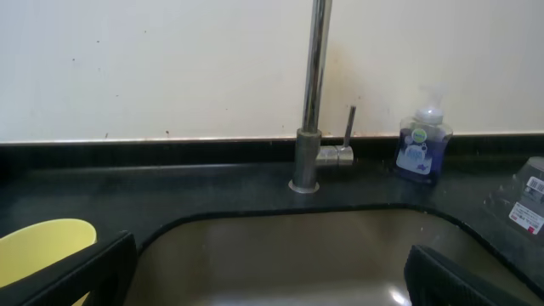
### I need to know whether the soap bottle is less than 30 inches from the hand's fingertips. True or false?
True

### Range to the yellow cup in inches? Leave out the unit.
9.2

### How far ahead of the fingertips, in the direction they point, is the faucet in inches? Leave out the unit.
11.4

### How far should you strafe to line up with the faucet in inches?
2.3 to the right

